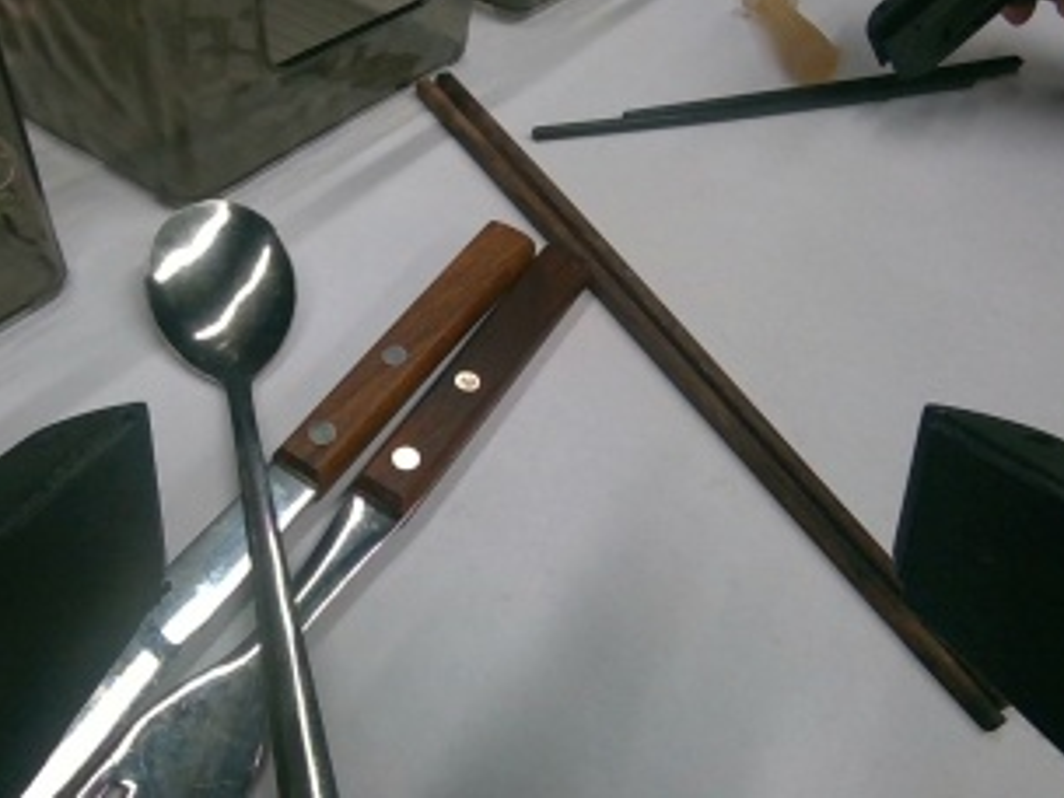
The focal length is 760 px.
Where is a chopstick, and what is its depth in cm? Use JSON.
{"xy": [785, 474], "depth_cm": 18.1}
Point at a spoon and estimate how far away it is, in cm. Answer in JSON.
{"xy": [218, 281], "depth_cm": 18.7}
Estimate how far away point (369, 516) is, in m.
0.157
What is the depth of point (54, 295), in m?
0.191
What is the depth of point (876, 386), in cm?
20.9
